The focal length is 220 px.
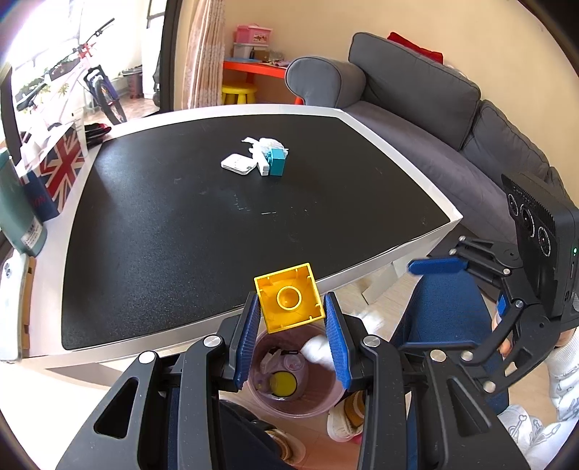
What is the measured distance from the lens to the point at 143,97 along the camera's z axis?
158.3 centimetres

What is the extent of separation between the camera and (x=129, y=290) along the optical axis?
175 millimetres

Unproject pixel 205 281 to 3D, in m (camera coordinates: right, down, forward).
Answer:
(-0.084, 0.035, 0.203)

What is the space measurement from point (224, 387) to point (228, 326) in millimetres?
30

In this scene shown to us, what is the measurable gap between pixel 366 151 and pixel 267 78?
1.513m

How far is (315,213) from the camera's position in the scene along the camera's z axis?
29.4 cm

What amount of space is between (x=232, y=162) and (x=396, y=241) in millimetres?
271

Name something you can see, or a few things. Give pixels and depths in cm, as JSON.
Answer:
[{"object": "black table", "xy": [181, 224], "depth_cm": 23.7}, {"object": "yellow block", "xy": [288, 297], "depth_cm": 11.7}]

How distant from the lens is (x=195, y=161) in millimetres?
317

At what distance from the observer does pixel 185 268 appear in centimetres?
20.6

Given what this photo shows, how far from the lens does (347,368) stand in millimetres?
68

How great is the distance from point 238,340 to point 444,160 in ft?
3.072

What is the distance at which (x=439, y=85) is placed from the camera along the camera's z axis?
73.6 cm

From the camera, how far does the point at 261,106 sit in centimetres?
52.7

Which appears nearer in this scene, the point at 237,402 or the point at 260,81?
the point at 237,402

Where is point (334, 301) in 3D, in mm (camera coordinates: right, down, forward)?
(22, 28, 109)

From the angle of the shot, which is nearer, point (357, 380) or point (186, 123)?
point (357, 380)

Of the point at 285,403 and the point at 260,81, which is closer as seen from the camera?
the point at 285,403
